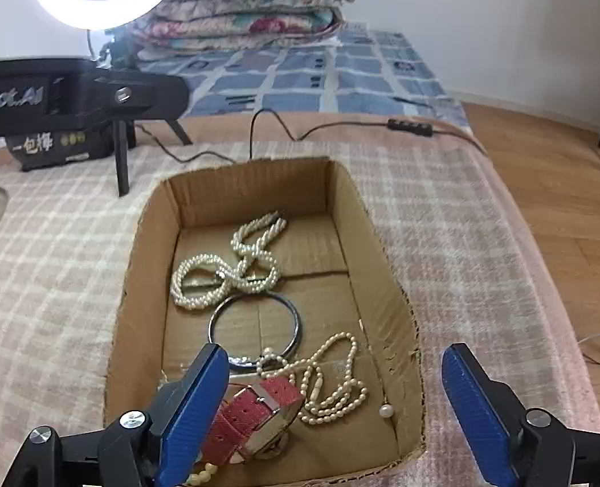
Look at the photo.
Relative to the camera, the point at (65, 320) sits at a depth of two hundred sixty-nine millimetres.
Of the point at (141, 83) and the point at (209, 35), the lower depth value goes to the point at (141, 83).
The point at (127, 377) is at a depth of one hundred eighty-five millimetres.
Looking through the camera, the point at (595, 319) is about five hundred eighty-six millimetres away.
The scene depth at the point at (233, 433) is one hundred forty-nine millimetres.
The depth of the point at (591, 107) is one thousand two hundred ninety-two millimetres.
